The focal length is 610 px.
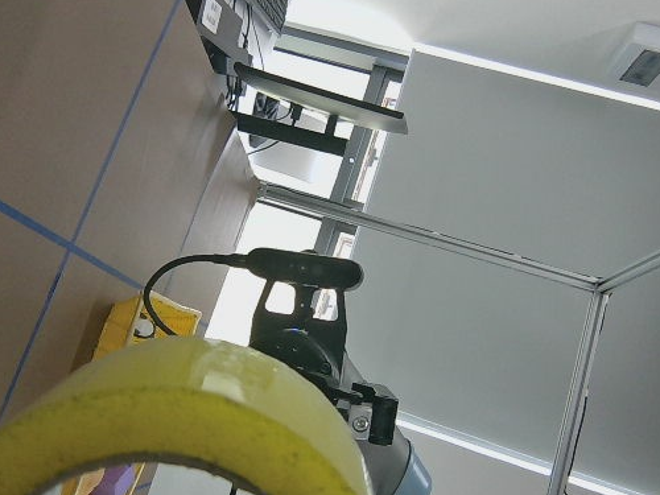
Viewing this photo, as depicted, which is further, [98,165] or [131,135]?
[131,135]

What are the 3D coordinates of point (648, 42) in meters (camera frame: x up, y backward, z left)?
(0.747, -2.288, -1.163)

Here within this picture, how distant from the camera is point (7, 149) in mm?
605

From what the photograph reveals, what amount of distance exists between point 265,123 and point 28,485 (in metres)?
1.23

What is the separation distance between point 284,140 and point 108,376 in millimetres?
1191

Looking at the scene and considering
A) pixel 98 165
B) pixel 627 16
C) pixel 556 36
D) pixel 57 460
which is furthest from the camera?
pixel 556 36

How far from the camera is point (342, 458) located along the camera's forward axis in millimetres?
131

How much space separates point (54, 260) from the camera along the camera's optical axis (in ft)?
2.47

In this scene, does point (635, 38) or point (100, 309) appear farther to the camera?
point (635, 38)

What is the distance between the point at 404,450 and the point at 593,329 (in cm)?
108.6

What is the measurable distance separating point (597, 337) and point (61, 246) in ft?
4.12

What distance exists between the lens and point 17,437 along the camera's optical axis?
0.12 meters

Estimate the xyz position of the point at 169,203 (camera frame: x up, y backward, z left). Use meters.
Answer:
(0.076, -1.059, 0.279)

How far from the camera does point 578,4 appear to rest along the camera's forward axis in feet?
7.39

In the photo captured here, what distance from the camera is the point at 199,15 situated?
1.04m

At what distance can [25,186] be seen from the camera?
651 millimetres

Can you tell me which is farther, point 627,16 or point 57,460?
point 627,16

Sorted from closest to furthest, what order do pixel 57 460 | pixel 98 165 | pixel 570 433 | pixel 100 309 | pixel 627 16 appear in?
pixel 57 460 → pixel 98 165 → pixel 100 309 → pixel 570 433 → pixel 627 16

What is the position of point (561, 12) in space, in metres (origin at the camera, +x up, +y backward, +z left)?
(0.869, -2.310, -0.855)

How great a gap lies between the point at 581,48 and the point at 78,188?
226.7cm

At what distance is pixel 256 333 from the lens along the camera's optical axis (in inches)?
18.55

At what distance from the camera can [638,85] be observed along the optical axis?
8.399ft

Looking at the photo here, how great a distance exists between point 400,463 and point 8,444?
19.57 inches
